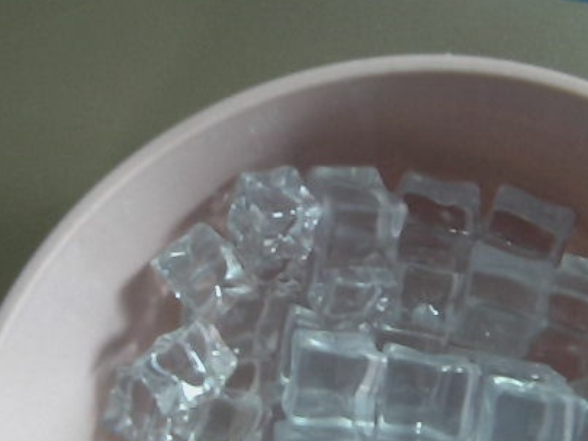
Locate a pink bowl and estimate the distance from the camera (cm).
(39, 367), 16 centimeters
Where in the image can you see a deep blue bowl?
No deep blue bowl in view
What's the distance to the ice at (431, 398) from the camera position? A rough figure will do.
18 centimeters
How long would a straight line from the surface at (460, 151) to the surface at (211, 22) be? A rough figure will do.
11 centimeters
